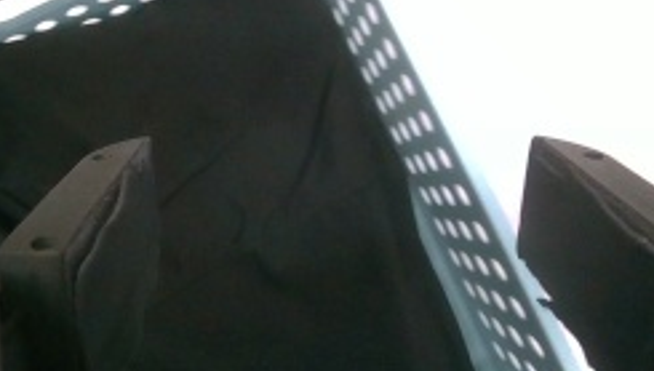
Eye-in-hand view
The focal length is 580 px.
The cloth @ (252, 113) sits 0.253m from the camera.
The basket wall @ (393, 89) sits 0.232m from the camera.
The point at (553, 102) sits 0.294m from the camera.
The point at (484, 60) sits 0.290m from the camera.
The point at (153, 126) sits 0.248m from the camera.
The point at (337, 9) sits 0.251m from the camera.
